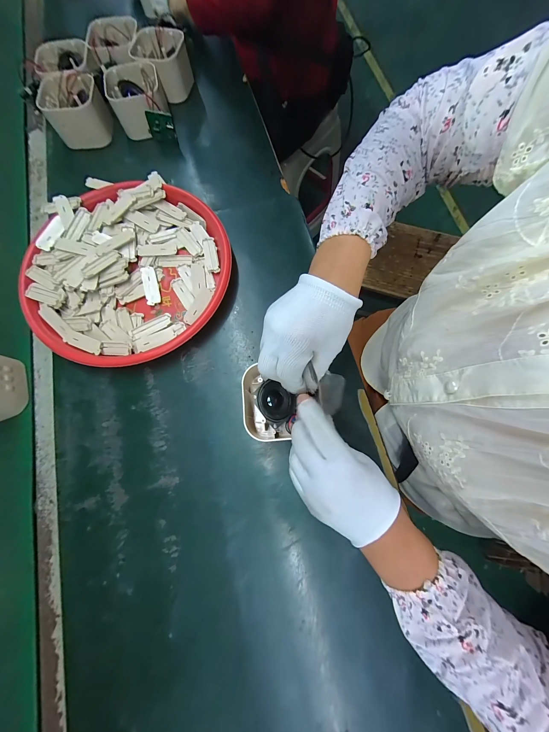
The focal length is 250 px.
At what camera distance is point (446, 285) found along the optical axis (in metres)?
0.220

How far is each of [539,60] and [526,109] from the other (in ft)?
0.087

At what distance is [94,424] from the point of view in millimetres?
329

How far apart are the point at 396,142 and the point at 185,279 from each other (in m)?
0.299

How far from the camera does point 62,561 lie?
29.4 cm

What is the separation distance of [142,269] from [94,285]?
0.068 meters

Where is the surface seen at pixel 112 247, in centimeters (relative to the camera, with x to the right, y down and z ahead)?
(-24.0, -17.6, 36.8)

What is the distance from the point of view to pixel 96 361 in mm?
322

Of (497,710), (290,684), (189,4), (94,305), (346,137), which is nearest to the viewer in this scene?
(497,710)

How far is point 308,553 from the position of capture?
0.956ft

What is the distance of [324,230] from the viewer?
259 mm

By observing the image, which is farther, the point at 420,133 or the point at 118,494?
the point at 118,494

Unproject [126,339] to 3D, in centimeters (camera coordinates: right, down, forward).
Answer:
(-20.6, -3.7, 34.5)

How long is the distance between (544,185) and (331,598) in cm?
41.6

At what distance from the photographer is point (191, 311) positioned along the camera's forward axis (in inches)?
14.18

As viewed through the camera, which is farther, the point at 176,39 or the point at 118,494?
the point at 176,39

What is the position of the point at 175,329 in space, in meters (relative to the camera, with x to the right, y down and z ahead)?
(-0.142, -0.052, 0.355)

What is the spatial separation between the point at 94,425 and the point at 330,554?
0.338 meters

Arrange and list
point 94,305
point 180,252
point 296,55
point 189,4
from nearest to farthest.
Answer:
point 94,305
point 180,252
point 189,4
point 296,55

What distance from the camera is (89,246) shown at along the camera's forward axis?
0.369 m

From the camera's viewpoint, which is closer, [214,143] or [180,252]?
[180,252]

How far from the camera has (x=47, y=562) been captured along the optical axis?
0.295m

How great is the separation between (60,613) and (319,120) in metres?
1.202
